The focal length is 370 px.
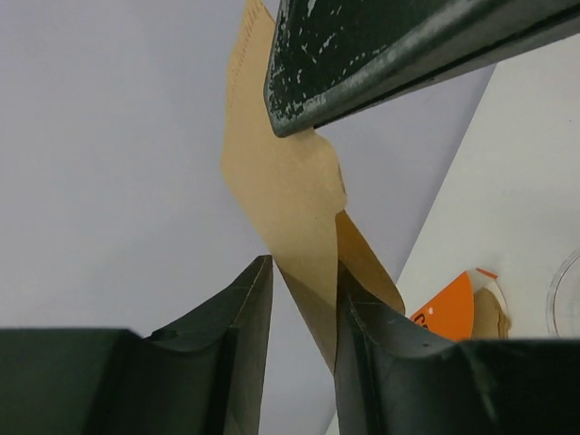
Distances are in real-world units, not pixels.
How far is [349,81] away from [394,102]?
0.595 m

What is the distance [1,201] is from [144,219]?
7.26 inches

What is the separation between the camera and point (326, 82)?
0.071 meters

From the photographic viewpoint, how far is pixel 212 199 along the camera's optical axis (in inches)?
22.77

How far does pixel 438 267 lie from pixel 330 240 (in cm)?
56.9

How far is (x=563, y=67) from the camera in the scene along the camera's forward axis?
1.694 feet

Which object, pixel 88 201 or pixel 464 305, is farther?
pixel 88 201

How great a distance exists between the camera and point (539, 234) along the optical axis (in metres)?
0.477

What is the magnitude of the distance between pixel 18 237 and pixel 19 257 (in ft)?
0.102

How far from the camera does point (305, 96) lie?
0.077 metres

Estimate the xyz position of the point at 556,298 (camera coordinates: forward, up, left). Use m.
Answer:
(0.244, -0.055, -0.181)

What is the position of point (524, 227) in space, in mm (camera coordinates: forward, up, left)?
(499, -14, -324)

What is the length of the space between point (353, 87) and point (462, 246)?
59.1cm

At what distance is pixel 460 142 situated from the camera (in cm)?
66.7

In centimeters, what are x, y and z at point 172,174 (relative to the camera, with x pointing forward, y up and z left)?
(55.3, 6.5, 17.6)

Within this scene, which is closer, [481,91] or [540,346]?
[540,346]

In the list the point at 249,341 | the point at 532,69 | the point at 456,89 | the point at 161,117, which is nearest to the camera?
the point at 249,341

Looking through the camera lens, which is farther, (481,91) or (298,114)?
(481,91)

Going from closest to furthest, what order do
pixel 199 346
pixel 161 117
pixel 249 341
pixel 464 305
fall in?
pixel 199 346 < pixel 249 341 < pixel 464 305 < pixel 161 117

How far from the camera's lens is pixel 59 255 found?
539 millimetres

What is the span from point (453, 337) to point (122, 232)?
49.5 centimetres

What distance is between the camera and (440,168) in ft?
2.200

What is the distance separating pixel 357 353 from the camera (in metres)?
0.071
